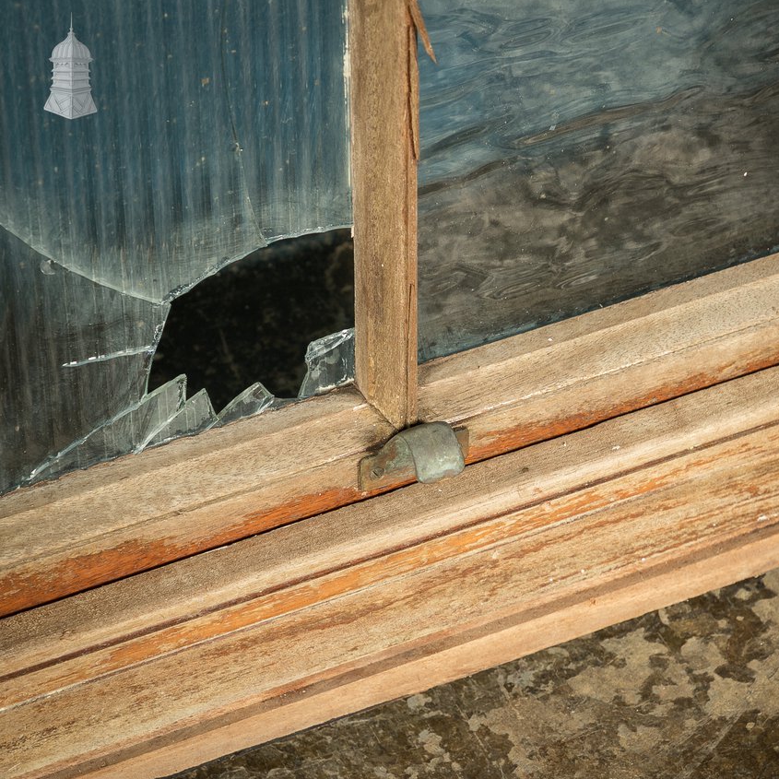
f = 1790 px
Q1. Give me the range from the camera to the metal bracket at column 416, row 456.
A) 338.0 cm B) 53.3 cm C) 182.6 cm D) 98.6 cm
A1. D

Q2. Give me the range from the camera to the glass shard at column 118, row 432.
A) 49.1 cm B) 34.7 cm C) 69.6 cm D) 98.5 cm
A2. D

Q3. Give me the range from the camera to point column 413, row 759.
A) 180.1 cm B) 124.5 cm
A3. B

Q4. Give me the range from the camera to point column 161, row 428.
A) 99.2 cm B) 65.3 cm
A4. A

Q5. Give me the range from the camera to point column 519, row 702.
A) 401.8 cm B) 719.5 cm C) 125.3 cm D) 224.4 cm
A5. C

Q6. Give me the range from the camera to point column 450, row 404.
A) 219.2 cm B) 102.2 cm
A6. B

